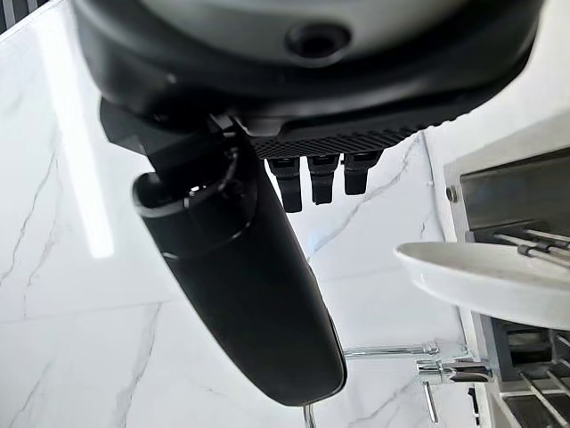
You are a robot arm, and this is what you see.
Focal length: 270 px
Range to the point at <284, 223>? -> 6.9 centimetres
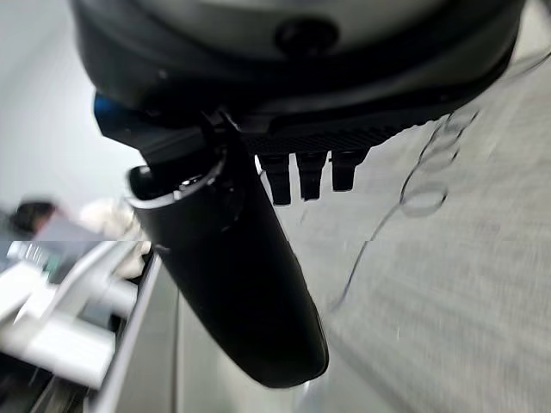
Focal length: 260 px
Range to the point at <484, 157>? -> 70.8 centimetres
